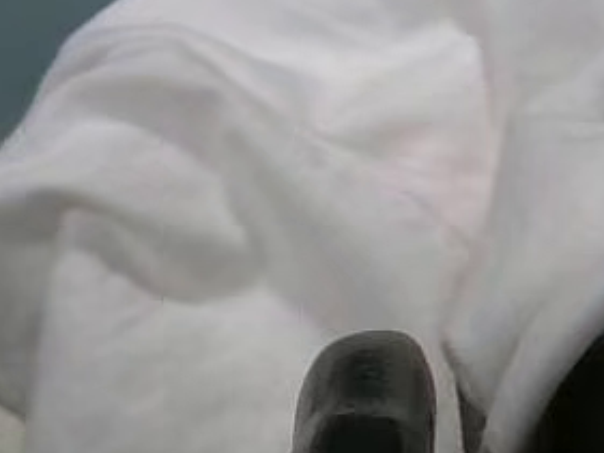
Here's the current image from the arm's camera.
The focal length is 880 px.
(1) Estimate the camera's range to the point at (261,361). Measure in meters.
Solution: ~0.162 m.
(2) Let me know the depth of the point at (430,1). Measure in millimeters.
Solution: ~206 mm.
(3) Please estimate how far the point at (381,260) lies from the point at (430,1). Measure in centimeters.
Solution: ~8.8 cm.
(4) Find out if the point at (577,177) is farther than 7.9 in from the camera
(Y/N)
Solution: N.
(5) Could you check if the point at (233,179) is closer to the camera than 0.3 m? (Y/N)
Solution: Y.
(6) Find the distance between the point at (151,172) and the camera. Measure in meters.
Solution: ~0.192 m.
